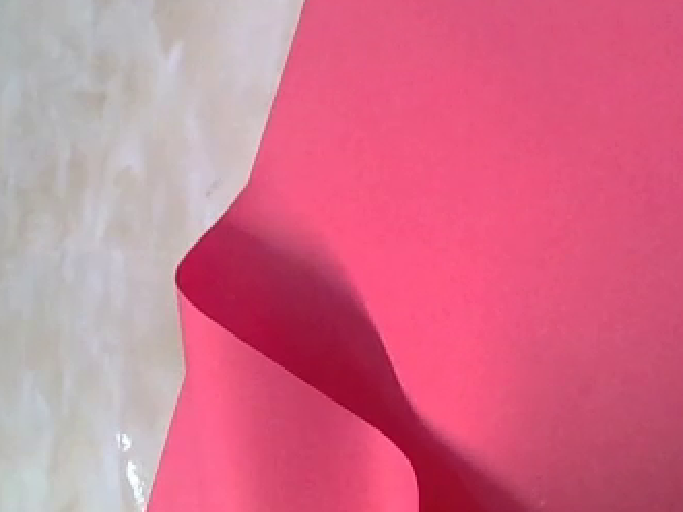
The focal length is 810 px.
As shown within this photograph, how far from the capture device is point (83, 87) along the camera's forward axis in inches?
7.74

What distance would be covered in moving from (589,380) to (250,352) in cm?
5.7

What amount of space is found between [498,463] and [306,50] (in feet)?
0.24

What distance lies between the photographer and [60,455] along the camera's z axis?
0.586 ft

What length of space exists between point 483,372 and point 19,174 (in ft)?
0.52

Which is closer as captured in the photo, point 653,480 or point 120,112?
point 653,480

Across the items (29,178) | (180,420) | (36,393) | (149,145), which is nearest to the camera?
(180,420)

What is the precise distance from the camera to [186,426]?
0.472 ft

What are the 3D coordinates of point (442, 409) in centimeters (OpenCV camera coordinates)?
(1.3, 2.0, 10.2)

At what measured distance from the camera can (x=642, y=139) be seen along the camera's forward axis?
0.290ft

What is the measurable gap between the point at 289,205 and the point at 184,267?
0.090ft

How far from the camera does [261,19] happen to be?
148mm

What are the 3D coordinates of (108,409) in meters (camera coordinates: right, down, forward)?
(-0.046, 0.031, 0.167)

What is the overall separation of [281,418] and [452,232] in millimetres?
38

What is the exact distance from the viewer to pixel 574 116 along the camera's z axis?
0.10 m

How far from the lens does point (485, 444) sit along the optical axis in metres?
0.10

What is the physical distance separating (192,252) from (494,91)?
0.216 ft

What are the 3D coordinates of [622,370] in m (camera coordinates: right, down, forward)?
(0.031, 0.012, 0.086)

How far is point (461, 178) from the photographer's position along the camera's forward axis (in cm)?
10.7

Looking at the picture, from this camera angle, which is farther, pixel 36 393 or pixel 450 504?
pixel 36 393

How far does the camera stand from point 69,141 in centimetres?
19.8

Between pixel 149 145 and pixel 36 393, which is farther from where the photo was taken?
pixel 36 393

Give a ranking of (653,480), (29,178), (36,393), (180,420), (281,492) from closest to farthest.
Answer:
(653,480)
(281,492)
(180,420)
(36,393)
(29,178)
